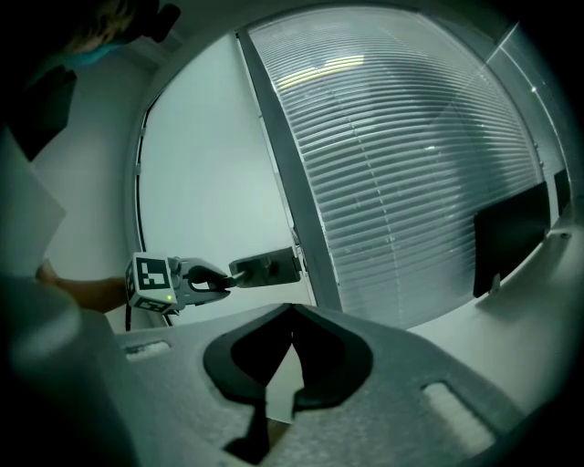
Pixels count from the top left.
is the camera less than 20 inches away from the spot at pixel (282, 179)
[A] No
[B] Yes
[B] Yes
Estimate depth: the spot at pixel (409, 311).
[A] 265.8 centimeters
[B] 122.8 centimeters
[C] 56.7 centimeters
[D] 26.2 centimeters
[D] 26.2 centimeters
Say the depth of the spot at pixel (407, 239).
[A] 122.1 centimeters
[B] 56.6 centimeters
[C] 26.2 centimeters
[C] 26.2 centimeters
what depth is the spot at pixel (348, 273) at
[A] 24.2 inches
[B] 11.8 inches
[B] 11.8 inches
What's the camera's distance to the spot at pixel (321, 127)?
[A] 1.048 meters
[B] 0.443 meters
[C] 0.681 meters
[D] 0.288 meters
[D] 0.288 meters
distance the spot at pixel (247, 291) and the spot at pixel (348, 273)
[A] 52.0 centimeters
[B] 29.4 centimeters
[B] 29.4 centimeters
